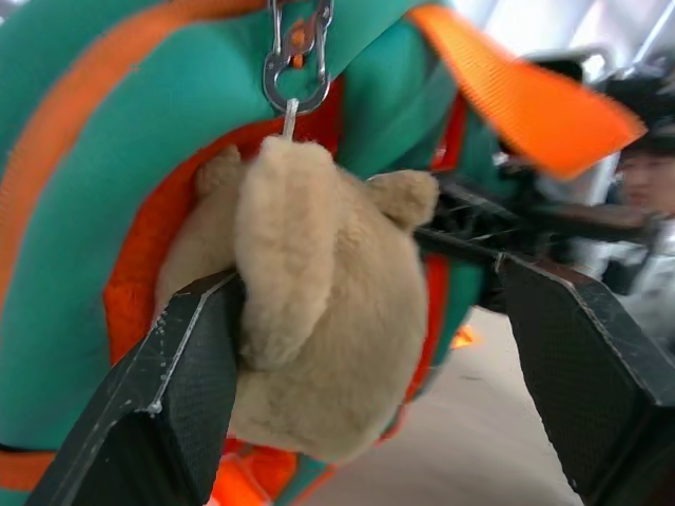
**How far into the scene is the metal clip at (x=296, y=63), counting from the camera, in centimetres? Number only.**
9.5

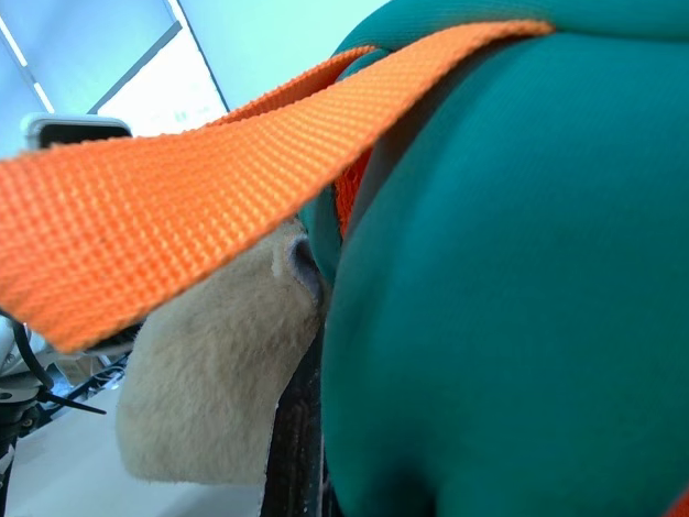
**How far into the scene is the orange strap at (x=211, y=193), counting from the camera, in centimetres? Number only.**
5.3

